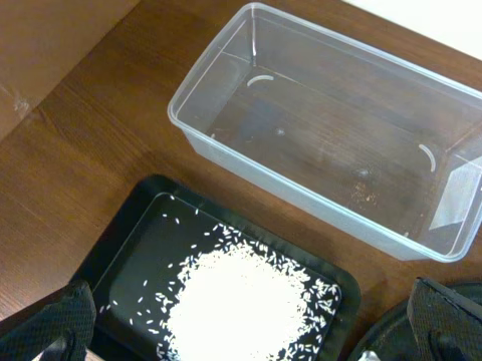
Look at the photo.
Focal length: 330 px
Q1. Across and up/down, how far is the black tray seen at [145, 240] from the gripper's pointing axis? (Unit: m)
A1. left by 0.130m and down by 0.161m

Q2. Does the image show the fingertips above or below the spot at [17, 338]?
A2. above

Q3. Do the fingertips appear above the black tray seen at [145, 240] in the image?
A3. no

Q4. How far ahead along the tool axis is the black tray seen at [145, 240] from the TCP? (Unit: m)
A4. ~0.247m

